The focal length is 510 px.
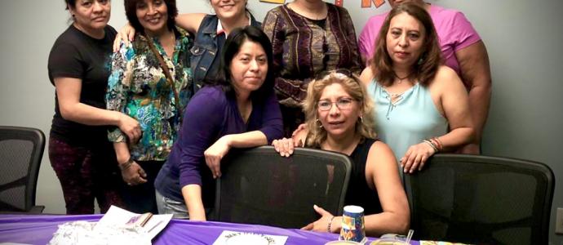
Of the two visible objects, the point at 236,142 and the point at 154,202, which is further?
the point at 154,202

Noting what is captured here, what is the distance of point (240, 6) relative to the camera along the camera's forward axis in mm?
2223

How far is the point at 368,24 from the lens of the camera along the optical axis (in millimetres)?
2449

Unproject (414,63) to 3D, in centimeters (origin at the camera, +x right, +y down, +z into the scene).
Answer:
(51, -23, 196)

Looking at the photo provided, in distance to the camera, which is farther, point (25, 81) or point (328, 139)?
point (25, 81)

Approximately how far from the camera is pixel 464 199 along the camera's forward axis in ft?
5.47

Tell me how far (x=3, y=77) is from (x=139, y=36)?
4.14ft

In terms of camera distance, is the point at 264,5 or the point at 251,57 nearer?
the point at 251,57

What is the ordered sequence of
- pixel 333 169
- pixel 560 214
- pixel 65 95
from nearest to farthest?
pixel 333 169 < pixel 65 95 < pixel 560 214

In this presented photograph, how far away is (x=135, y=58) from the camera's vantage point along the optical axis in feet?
7.06

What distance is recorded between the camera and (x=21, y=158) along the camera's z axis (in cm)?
195

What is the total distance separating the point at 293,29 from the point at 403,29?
0.52 m

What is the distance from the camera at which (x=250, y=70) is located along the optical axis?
185cm

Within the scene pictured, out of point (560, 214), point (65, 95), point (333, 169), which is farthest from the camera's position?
point (560, 214)

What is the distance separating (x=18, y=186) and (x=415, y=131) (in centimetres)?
150

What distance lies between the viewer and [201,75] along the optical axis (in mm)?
2199

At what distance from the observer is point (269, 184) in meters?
1.76

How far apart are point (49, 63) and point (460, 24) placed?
1.75 m

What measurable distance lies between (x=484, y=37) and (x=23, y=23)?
2.53 metres

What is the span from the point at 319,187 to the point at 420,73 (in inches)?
23.7

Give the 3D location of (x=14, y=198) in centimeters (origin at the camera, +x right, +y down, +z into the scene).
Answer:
(-101, 29, 194)

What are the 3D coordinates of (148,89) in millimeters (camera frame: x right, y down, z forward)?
(-563, -139, 2168)

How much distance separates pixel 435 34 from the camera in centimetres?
194
